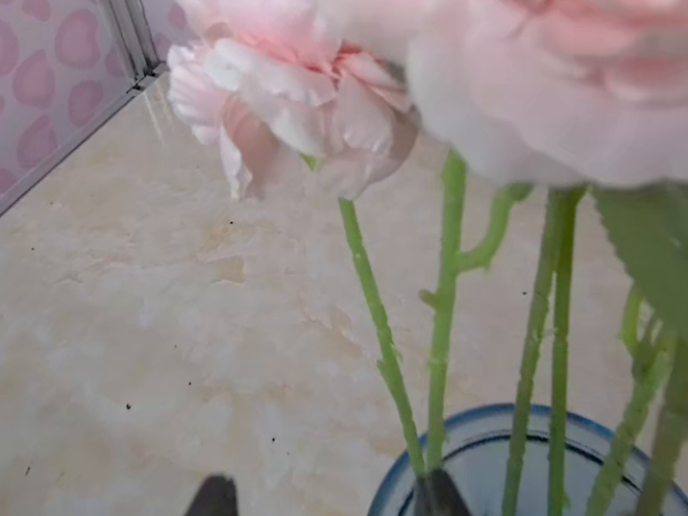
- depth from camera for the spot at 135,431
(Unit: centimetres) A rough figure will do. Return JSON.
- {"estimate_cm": 49}
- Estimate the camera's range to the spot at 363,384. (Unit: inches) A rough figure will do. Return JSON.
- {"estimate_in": 19}
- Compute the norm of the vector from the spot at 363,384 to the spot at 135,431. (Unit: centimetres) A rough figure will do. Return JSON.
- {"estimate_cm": 17}
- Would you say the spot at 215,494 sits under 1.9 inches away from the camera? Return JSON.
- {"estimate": false}
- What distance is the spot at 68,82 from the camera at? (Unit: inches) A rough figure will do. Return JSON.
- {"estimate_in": 30}
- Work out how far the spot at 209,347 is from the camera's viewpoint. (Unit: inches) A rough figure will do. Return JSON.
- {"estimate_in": 21}
